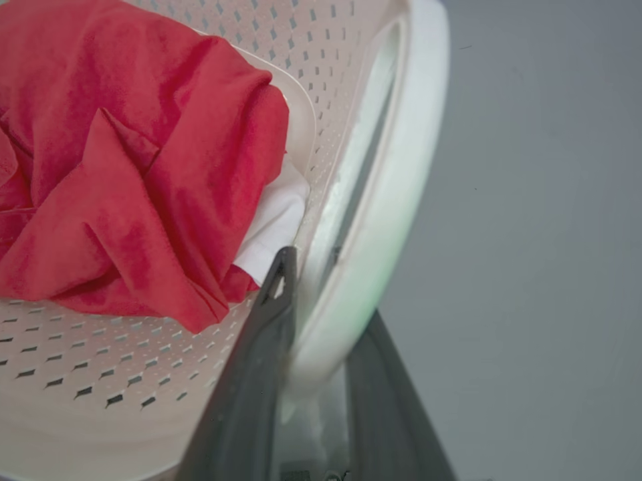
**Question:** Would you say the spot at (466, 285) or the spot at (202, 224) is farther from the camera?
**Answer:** spot at (466, 285)

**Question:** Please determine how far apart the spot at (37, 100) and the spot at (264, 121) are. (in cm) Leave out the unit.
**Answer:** 14.7

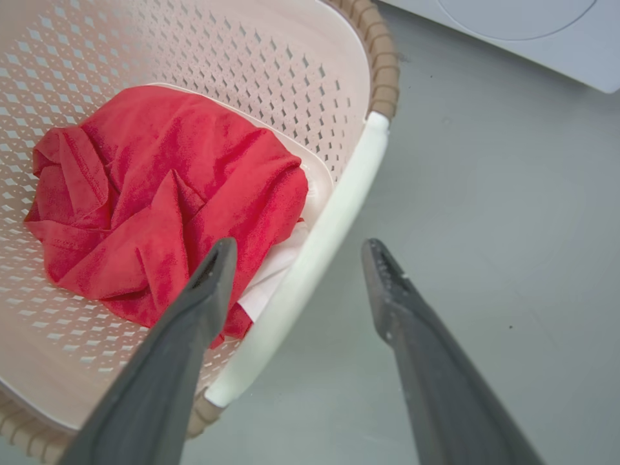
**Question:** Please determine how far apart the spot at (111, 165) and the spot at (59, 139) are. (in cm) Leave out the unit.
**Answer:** 5.0

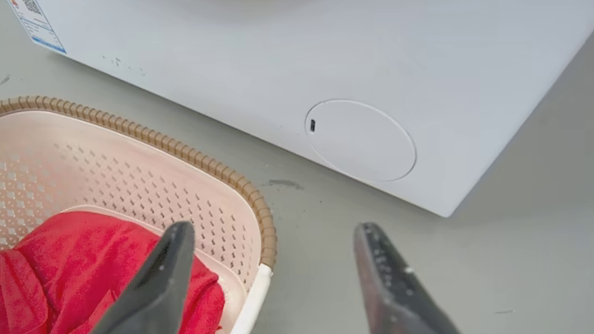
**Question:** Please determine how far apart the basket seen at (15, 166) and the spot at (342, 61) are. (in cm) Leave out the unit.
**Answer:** 32.3

